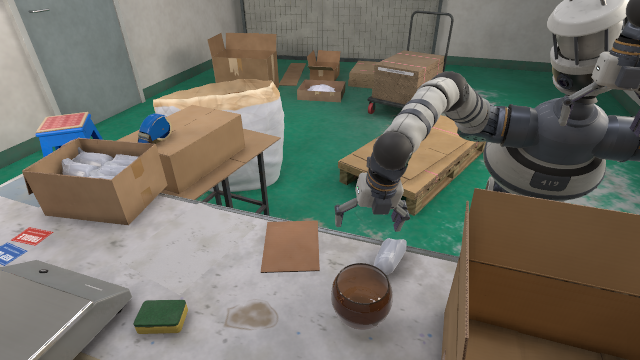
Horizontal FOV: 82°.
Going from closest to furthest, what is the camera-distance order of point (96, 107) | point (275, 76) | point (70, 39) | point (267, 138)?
point (267, 138)
point (70, 39)
point (96, 107)
point (275, 76)

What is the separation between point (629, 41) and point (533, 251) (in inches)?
16.11

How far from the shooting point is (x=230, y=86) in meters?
2.45

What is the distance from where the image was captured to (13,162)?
2.89 meters

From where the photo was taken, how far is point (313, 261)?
95.4 centimetres

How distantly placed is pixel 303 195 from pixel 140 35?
9.142 feet

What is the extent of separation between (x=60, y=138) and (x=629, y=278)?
2818mm

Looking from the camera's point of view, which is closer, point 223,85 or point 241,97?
point 241,97

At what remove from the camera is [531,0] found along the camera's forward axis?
447.4cm

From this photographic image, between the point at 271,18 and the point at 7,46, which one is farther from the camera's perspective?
the point at 271,18

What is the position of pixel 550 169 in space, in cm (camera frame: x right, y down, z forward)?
(64.0, -2.9, 101.6)

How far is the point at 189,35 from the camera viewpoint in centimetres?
457.8

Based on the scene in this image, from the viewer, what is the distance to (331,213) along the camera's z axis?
7.551 feet

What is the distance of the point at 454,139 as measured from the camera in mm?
2720

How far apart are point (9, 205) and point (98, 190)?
40.8cm

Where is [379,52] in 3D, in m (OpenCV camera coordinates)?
(0.847, -1.815, 5.206)

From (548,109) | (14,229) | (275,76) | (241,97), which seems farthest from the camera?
(275,76)

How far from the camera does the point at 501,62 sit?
16.143ft

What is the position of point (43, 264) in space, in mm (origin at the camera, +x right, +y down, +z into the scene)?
(-677, 207, 895)

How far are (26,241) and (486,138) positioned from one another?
133.1cm

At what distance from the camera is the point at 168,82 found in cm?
435.9

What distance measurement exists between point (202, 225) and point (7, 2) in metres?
2.83

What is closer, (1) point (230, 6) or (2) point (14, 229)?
(2) point (14, 229)
